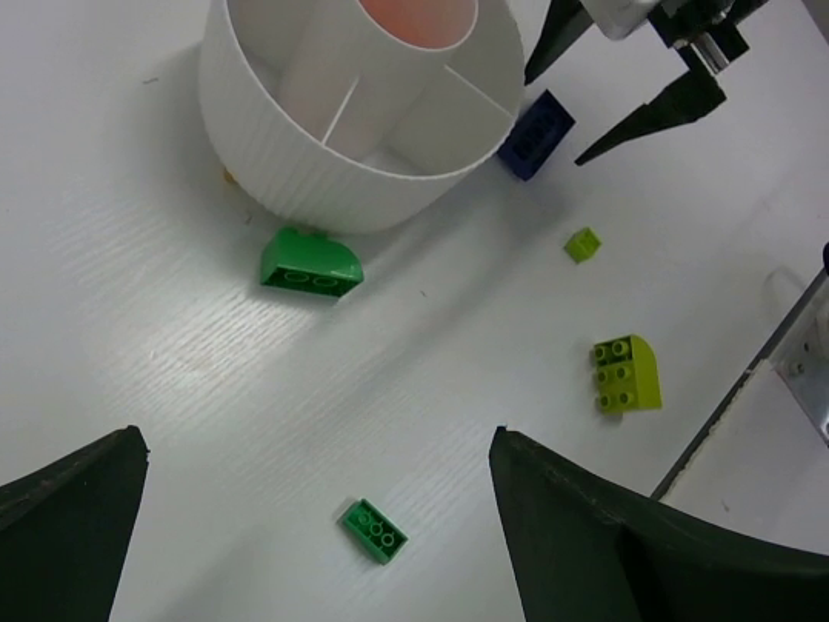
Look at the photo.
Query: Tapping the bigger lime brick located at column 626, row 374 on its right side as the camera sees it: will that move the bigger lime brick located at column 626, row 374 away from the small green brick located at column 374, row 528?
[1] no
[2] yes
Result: [1]
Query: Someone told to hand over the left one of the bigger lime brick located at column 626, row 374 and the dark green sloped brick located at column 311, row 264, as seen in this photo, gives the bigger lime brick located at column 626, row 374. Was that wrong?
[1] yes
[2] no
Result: [1]
